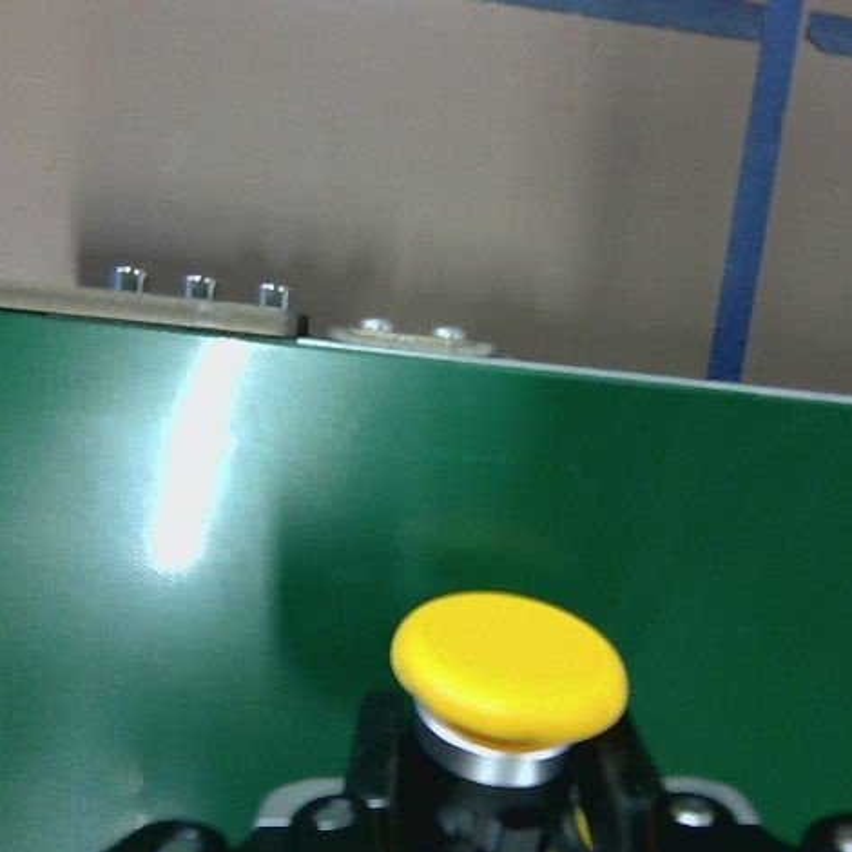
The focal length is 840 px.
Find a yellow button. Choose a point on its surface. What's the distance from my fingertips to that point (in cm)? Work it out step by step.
Where the fingertips would meet: pixel (503, 740), depth ≈ 16.0 cm
Yellow button: pixel (519, 675), depth ≈ 13.5 cm
Forward = object depth - fingertip depth = 13.5 - 16.0 = -2.5 cm
Right of the fingertips ≈ 0.1 cm
Down from the fingertips ≈ -1.9 cm
Total distance = √(forward² + right² + down²) = √((-2.5)² + 0.1² + (-1.9)²) = 3.1 cm
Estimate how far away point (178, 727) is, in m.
0.17
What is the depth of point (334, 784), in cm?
12.3
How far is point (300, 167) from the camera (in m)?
0.23
